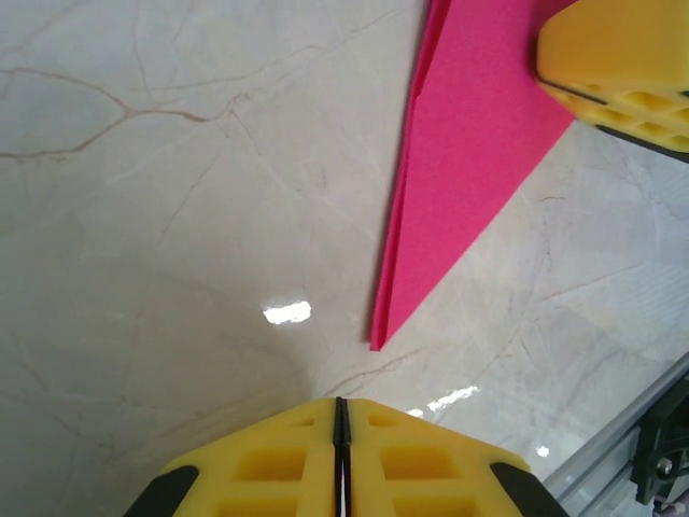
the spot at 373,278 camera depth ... 102 millimetres
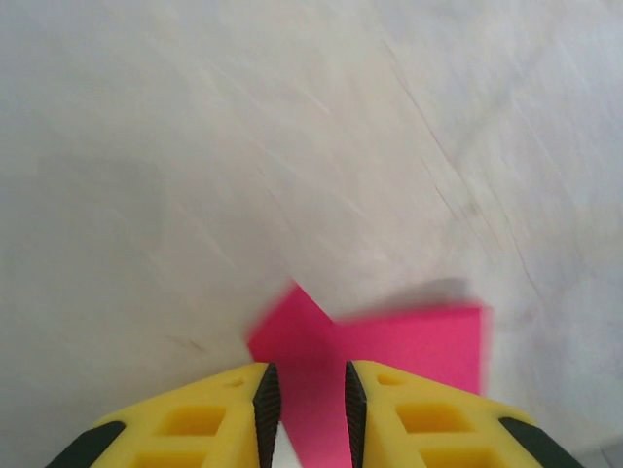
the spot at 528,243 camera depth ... 144 millimetres
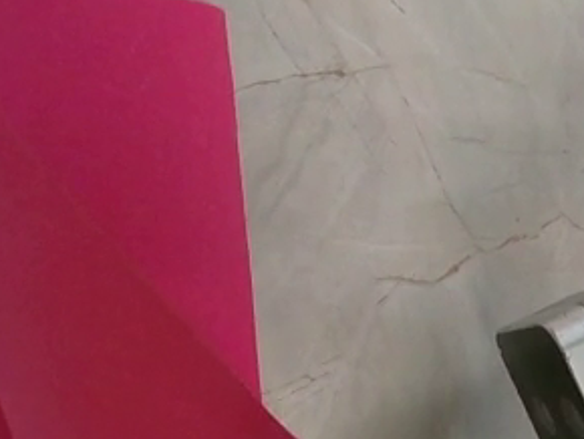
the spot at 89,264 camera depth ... 132 millimetres
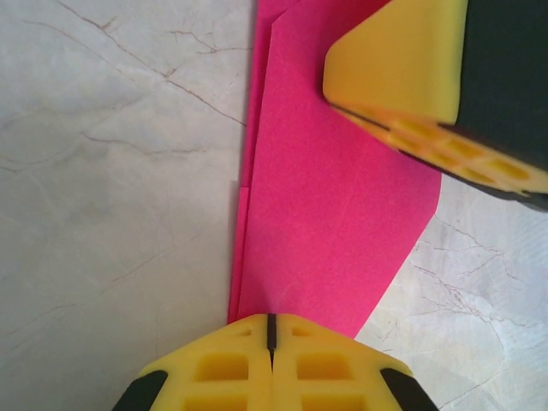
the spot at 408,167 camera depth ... 127 millimetres
